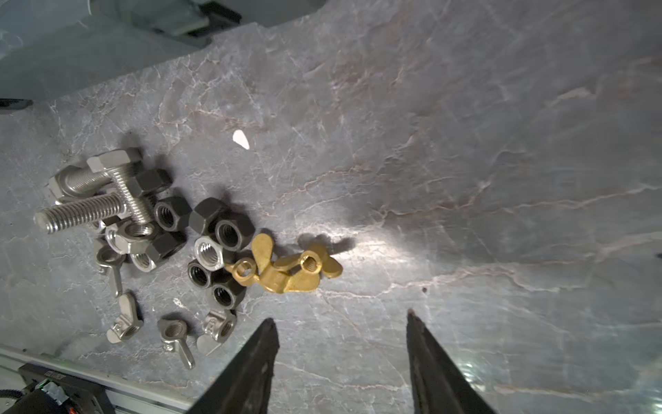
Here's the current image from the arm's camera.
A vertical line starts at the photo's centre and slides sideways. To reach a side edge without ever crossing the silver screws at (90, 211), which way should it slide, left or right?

right

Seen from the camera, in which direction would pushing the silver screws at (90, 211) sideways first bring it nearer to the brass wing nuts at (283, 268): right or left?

right

